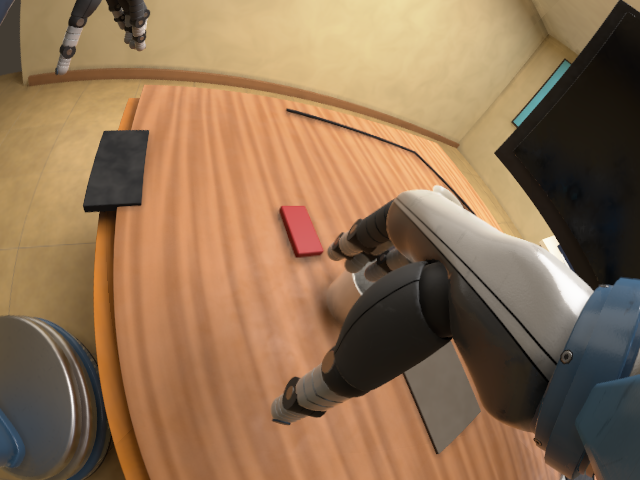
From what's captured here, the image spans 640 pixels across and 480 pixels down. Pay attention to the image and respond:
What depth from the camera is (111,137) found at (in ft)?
1.52

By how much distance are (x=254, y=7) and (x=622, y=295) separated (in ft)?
8.90

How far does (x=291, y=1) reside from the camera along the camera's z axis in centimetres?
176.3

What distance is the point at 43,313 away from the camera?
67.8 centimetres

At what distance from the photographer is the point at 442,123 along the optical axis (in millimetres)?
3905

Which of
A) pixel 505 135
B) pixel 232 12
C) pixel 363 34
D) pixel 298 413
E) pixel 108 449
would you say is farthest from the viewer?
pixel 505 135

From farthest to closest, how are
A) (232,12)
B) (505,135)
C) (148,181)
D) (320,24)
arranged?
(505,135) > (320,24) > (232,12) > (148,181)

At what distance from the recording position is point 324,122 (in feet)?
3.03

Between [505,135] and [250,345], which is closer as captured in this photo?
[250,345]

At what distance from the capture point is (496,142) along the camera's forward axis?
3.85m

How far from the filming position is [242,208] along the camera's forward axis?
532mm

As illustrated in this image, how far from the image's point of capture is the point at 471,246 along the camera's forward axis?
0.09 metres

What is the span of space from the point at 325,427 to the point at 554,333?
1.320 ft

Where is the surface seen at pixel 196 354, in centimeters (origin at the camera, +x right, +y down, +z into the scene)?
(-17.7, 16.4, 33.9)

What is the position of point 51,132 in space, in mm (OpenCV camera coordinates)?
(-1822, -730, 1095)

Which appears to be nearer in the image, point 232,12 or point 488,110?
point 232,12

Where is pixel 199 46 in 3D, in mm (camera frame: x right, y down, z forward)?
(-1080, -1734, 1842)

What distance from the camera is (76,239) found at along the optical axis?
92.1 centimetres

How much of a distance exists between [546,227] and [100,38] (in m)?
5.96

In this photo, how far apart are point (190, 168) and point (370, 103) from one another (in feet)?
10.53

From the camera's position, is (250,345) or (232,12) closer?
(250,345)

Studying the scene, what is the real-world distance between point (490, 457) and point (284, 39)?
3046 mm

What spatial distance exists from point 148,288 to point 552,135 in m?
0.93
